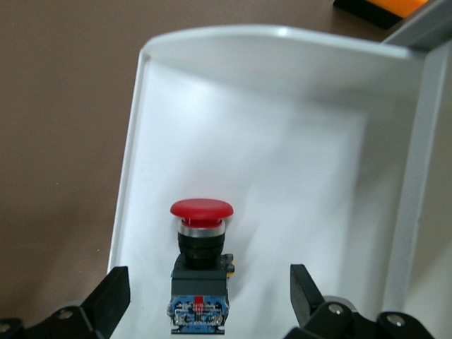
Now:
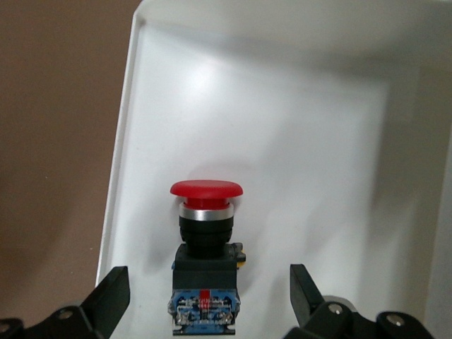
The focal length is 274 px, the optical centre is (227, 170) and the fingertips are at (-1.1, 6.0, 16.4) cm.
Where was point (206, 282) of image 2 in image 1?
[200, 290]
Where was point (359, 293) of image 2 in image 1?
[339, 288]
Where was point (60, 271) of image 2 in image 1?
[69, 270]
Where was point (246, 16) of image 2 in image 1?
[239, 55]
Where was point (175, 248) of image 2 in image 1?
[174, 258]
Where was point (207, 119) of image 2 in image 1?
[204, 145]
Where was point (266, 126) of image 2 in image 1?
[257, 149]
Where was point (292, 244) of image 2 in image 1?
[279, 253]
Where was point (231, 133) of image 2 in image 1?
[225, 156]
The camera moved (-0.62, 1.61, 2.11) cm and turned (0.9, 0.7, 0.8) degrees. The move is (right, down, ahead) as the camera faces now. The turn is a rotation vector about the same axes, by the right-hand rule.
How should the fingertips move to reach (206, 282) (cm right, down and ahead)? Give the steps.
Same point in image 1: (200, 290)
Lens distortion: small, but the shift is too small to rely on once the turn is undone
Depth ≈ 13.6 cm
Right of the camera = (x - centre x) * depth / focal length = (206 - 227) * 13.6 / 274 = -1.0 cm
Down from the camera = (y - centre y) * depth / focal length = (282 - 170) * 13.6 / 274 = 5.6 cm
Offset = (right, down, depth) - fingertips = (-1.0, 5.6, 13.6) - (-1.1, 6.0, 16.4) = (0.1, -0.4, -2.8) cm
Between the fingers? maybe
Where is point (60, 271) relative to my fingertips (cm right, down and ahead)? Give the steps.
Same point in image 1: (69, 270)
Lens distortion: small
Corrected for the turn = (69, 270) rotated by (-0.9, -0.7, -0.8) degrees = (65, 278)
Disparity in y = 278 - 271 = 7 px, too small to triangulate
Depth ≈ 31.0 cm
Right of the camera ≈ -19.1 cm
Down from the camera ≈ 11.6 cm
Offset = (right, down, depth) - fingertips = (-19.1, 11.6, 31.0) - (-1.1, 6.0, 16.4) = (-18.0, 5.6, 14.6) cm
Between the fingers? no
